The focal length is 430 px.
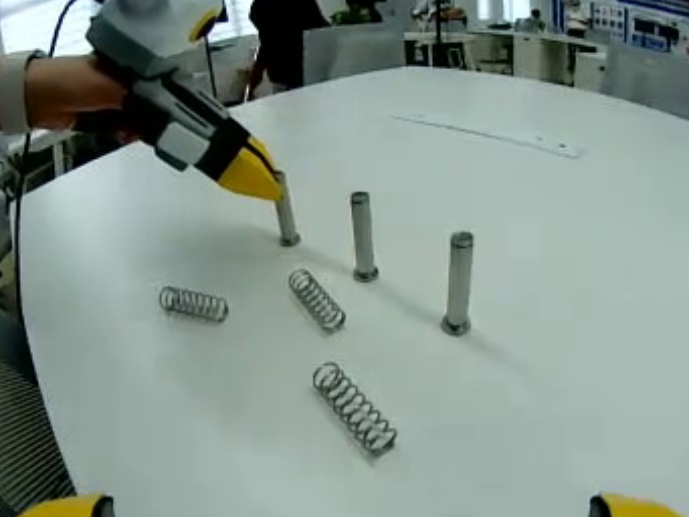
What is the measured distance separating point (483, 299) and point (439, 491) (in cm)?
13.4

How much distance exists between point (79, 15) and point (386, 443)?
16.002 feet

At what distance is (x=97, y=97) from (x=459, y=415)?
28.0cm

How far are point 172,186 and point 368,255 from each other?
33.2 cm

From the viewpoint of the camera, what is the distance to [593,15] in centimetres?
515.9

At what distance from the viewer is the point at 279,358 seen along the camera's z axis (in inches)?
9.07

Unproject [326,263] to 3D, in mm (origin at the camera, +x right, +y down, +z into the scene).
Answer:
(-13, 4, 309)

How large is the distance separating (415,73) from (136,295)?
3.408 ft

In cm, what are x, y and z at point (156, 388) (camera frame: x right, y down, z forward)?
(-10.7, 7.2, 21.7)

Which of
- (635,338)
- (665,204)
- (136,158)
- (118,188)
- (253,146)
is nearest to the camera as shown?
(635,338)

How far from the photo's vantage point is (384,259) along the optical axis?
306 mm

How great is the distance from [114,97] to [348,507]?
26.6 cm

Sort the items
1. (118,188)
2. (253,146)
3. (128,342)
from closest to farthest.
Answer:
(128,342) → (253,146) → (118,188)

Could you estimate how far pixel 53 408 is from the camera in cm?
20.6

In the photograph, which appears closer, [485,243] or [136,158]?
[485,243]

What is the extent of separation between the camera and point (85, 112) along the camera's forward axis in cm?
23.7

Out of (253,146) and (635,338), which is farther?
(253,146)

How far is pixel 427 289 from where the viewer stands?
270 millimetres

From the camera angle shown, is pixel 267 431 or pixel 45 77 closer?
pixel 267 431

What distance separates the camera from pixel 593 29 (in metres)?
5.152

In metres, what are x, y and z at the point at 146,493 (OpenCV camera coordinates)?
(-0.093, 0.106, 0.159)

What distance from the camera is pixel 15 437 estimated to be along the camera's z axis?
205mm

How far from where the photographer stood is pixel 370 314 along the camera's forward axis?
0.839 ft
